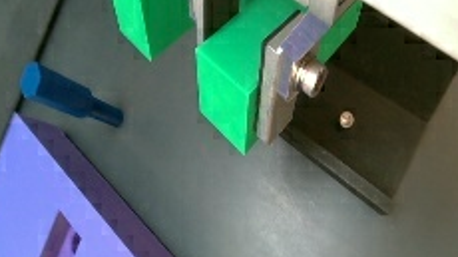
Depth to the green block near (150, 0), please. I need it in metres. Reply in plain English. The camera sees the green block near (150, 0) at a depth of 0.165 metres.
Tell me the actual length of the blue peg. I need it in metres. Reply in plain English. The longest measurement of the blue peg is around 0.098 metres.
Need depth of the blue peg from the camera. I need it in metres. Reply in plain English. The blue peg has a depth from the camera of 0.236 metres.
